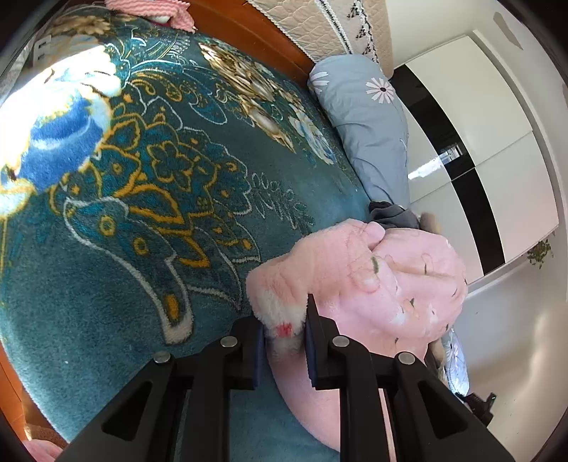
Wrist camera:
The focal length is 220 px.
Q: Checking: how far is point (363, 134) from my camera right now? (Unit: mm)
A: That's 628 mm.
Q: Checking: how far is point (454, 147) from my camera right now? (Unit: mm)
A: That's 1240 mm.
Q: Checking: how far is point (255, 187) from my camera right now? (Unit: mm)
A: That's 185 mm.
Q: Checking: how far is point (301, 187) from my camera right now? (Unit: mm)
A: That's 267 mm.
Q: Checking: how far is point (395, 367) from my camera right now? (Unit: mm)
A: That's 61 mm.
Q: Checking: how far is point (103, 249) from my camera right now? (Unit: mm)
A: That's 72 mm.
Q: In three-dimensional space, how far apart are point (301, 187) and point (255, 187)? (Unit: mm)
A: Somewhere around 96 mm.
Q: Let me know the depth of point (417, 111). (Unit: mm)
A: I'd estimate 1289 mm.
